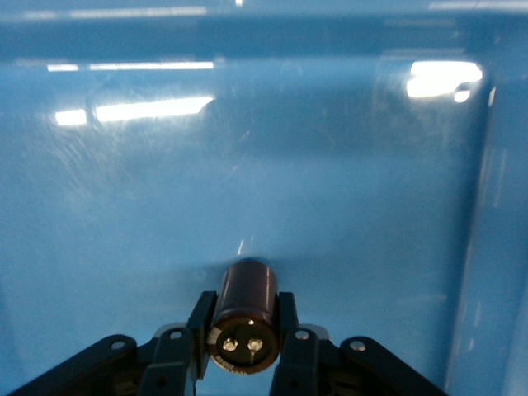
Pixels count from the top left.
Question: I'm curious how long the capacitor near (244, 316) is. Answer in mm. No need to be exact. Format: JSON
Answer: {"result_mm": 54}

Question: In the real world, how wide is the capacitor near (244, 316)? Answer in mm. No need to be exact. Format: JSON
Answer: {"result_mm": 26}

